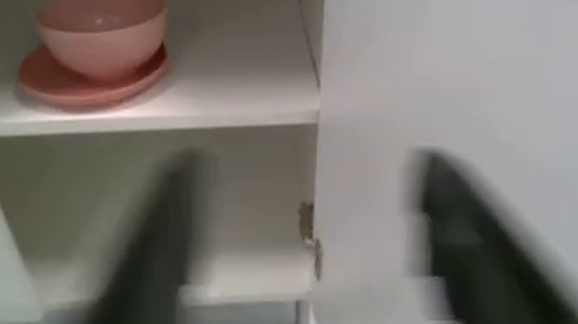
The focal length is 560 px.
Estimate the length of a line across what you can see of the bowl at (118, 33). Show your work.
Physical size ≈ 12.7 cm
Edge pixels: (40, 33), (164, 33)
Size in pixels = 164 − 40 = 124 px
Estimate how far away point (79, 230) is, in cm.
83.3
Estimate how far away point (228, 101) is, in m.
0.598
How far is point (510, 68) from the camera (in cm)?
26.8
